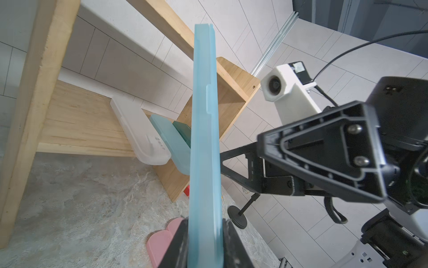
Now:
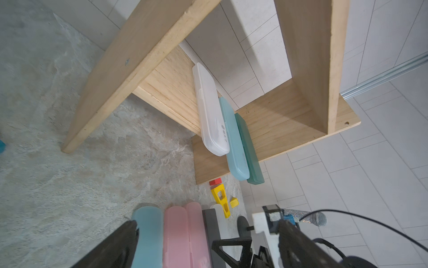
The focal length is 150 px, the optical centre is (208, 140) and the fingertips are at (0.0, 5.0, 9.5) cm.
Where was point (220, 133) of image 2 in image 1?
[155, 145]
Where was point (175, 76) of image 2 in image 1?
[88, 117]
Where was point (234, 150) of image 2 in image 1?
[178, 152]
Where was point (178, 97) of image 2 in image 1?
[97, 134]
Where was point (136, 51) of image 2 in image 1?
[23, 114]
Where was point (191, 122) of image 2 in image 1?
[120, 149]
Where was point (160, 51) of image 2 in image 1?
[39, 104]
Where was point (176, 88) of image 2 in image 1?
[92, 127]
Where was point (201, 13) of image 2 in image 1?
[56, 61]
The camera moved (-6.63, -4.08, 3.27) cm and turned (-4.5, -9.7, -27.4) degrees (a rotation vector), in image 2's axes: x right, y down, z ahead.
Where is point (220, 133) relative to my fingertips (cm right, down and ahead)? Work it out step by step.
Same point in image 1: (155, 145)
Lens distortion: small
With the camera's turn undone = (155, 145) rotated by (4.5, 9.7, 27.4) degrees = (187, 115)
Parallax in x = 187 - 220 = -33 px
Pixels from centre = 187 - 208 = -21 px
Depth = (focal length · move right - pixels from centre · move ahead) / parallax = (150 · (-6.63) - (-21) · 3.27) / (-33) = (-994.5 - (-68.67)) / (-33) = -925.83 / (-33) = 28.1 cm
Right of the camera = (x - centre x) · depth / focal length = (220 - 208) · 28.1 / 150 = 2.2 cm
Down from the camera = (y - centre y) · depth / focal length = (133 - 140) · 28.1 / 150 = -1.3 cm
From the fingertips = (right, down, depth) - fingertips = (2.2, -1.3, 28.1) - (0.0, 5.0, 9.5) = (2.2, -6.3, 18.6) cm
If I closed now, would that point be between the fingertips? no
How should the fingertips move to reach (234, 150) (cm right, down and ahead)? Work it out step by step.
Same point in image 1: (178, 152)
Lens distortion: small
With the camera's turn undone = (178, 152) rotated by (4.5, 9.7, 27.4) degrees = (204, 132)
Parallax in x = 204 - 234 = -30 px
Pixels from centre = 204 - 208 = -4 px
Depth = (focal length · move right - pixels from centre · move ahead) / parallax = (150 · (-6.63) - (-4) · 3.27) / (-30) = (-994.5 - (-13.08)) / (-30) = -981.42 / (-30) = 32.7 cm
Right of the camera ≈ 5.8 cm
Down from the camera ≈ 2.0 cm
From the fingertips = (right, down, depth) - fingertips = (5.8, 2.0, 32.7) - (0.0, 5.0, 9.5) = (5.8, -3.0, 23.2) cm
If I closed now, would that point be between the fingertips? no
